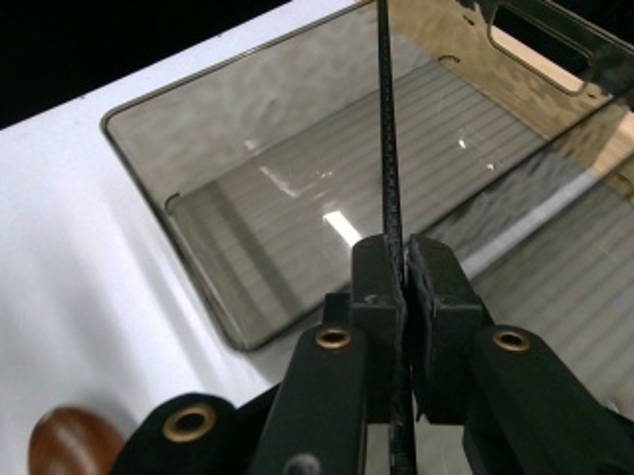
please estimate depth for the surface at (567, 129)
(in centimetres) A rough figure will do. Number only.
20
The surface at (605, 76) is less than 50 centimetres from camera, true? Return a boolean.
true
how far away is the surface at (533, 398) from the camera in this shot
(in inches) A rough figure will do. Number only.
2
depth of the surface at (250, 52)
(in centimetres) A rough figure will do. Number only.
26
